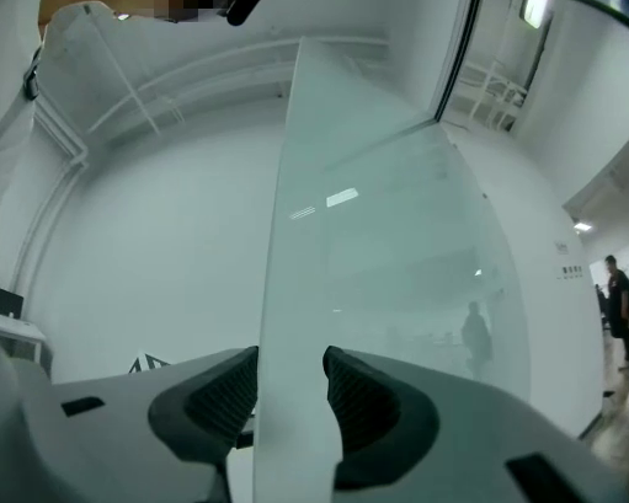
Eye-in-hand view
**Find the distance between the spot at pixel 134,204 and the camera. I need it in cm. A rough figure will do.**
92 centimetres.

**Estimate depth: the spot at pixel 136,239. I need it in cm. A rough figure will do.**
81 centimetres.

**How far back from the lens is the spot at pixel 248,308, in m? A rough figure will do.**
0.73 metres.

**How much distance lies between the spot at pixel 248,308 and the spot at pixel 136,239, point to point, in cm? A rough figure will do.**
84 centimetres.

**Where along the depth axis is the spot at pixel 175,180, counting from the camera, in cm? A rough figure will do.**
102 centimetres.

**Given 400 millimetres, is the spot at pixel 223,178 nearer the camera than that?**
No.

